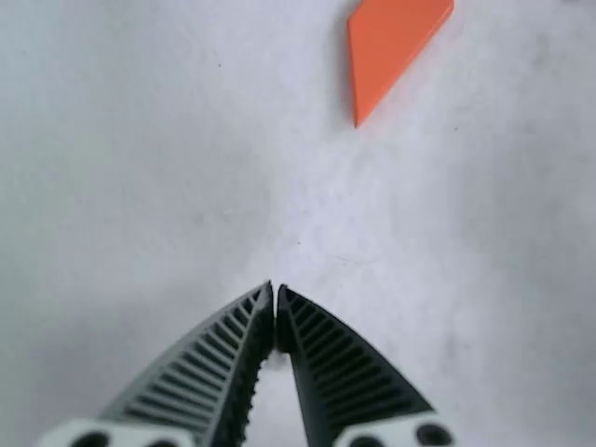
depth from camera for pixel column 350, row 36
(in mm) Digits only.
137
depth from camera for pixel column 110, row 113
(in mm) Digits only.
154
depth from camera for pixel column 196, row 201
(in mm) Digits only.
153
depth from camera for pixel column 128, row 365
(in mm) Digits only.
159
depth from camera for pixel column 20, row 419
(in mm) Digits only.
163
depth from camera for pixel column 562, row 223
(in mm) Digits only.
144
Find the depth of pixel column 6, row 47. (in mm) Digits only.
156
